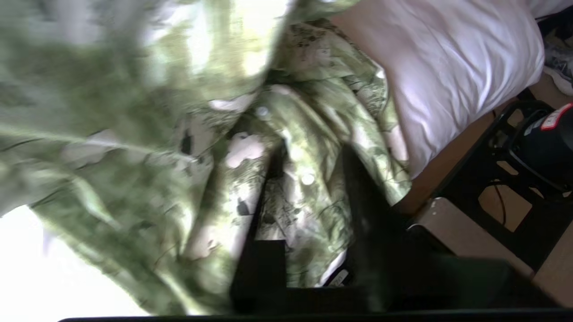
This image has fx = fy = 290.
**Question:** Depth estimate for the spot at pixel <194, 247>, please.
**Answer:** 337 mm

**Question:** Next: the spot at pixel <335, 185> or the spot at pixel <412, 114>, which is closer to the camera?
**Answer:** the spot at pixel <335, 185>

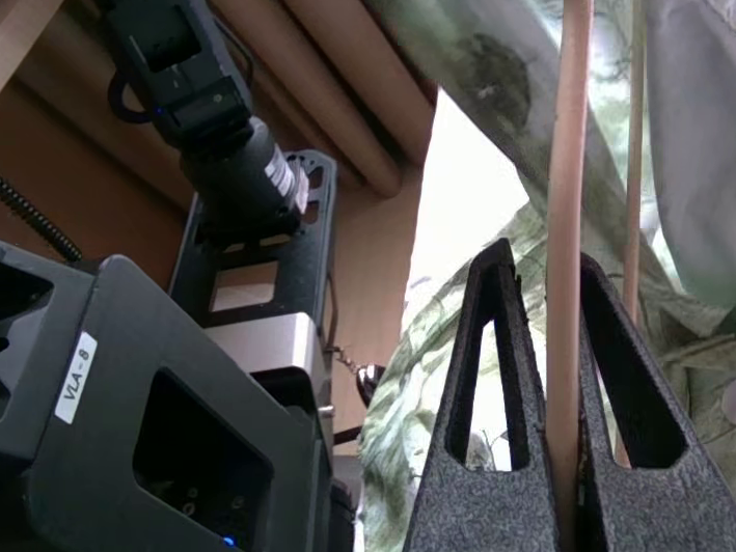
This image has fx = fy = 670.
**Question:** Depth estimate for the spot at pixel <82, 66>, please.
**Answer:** 1523 mm

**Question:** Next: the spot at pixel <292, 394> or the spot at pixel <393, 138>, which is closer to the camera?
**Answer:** the spot at pixel <292, 394>

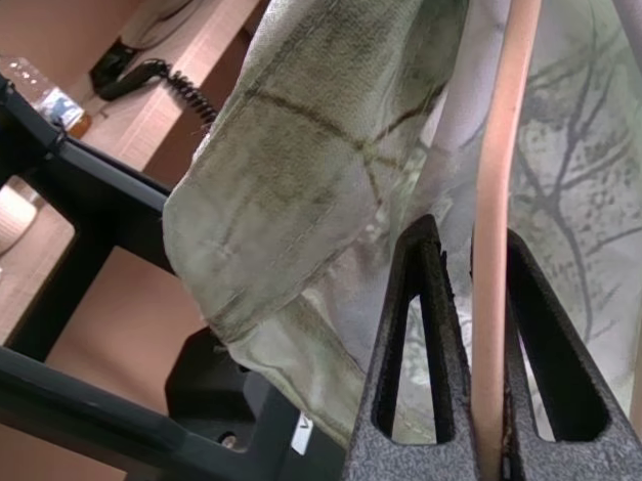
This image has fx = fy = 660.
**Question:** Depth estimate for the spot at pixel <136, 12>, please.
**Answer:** 1411 mm

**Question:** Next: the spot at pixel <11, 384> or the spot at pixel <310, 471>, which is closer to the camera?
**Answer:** the spot at pixel <11, 384>

